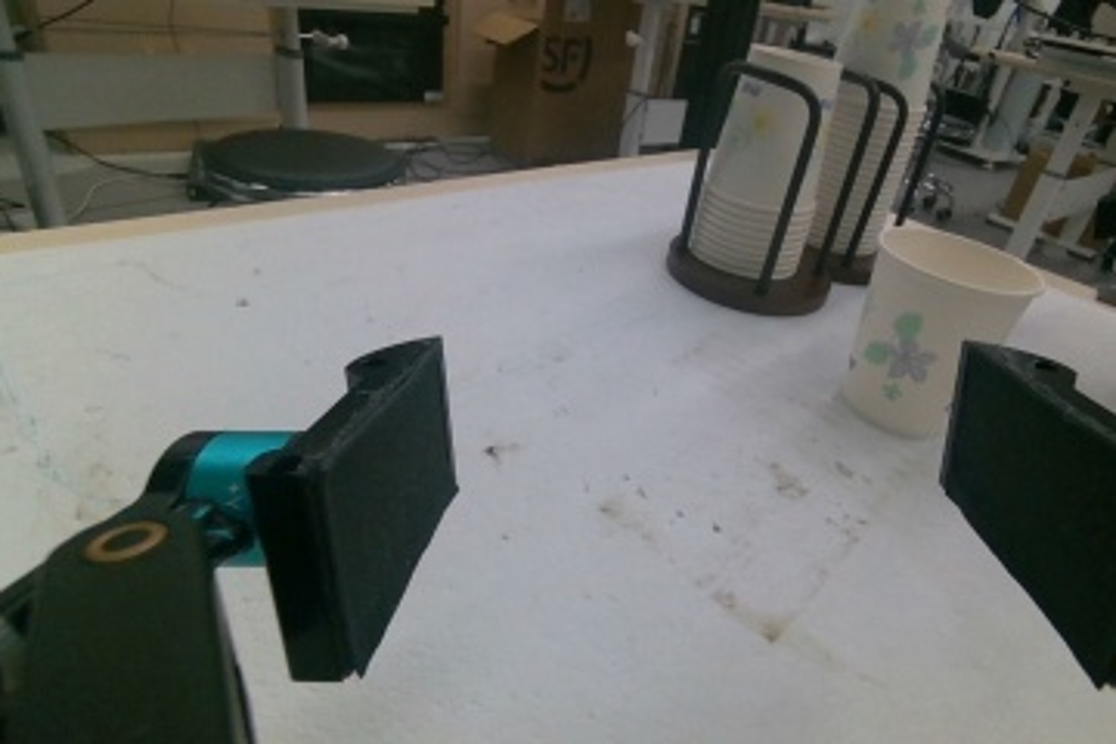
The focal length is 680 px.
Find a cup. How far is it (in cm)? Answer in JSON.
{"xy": [950, 289], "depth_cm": 27.4}
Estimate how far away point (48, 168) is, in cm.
141.9
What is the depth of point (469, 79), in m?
2.838
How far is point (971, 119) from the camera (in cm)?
390.1
